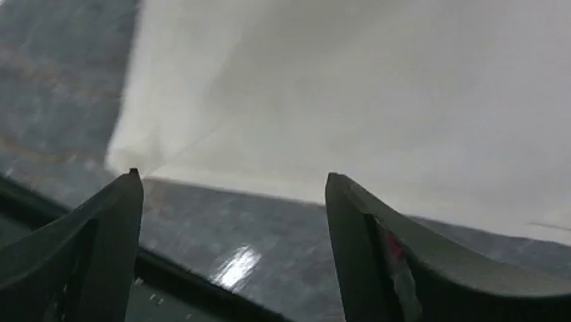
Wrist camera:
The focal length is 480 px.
From the tips of the fingers, how far is it to the cloth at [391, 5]? about 4.2 inches
